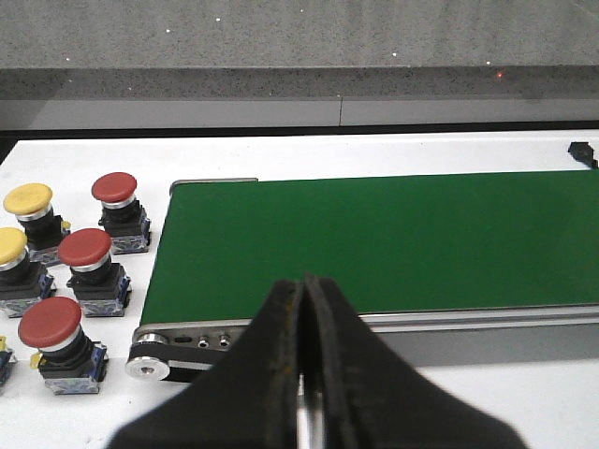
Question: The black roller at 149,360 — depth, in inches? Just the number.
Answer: 11.3

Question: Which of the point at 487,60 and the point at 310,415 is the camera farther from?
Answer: point at 487,60

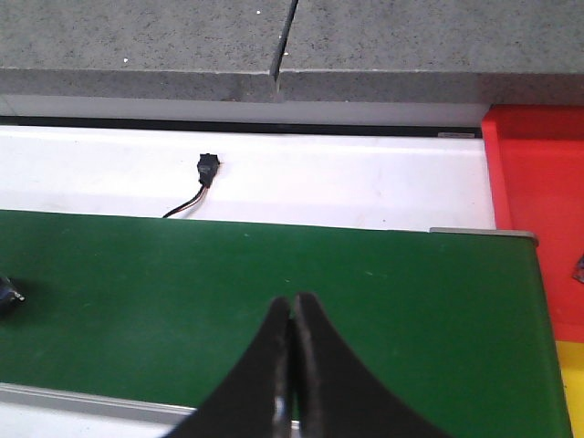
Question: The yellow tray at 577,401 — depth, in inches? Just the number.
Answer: 13.2

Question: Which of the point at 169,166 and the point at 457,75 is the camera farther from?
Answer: point at 169,166

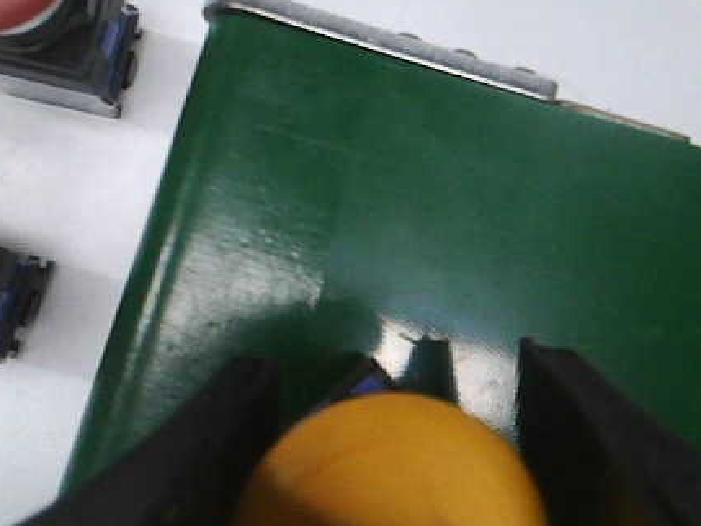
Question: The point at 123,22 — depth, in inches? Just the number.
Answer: 8.7

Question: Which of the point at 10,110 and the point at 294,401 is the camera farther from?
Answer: point at 10,110

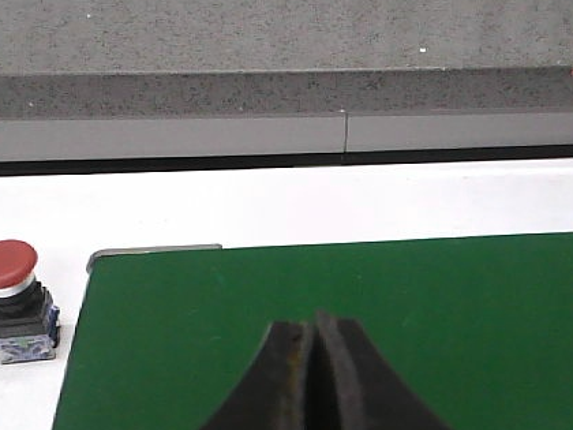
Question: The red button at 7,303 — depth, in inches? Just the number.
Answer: 15.8

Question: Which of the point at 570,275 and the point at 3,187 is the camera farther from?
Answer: point at 3,187

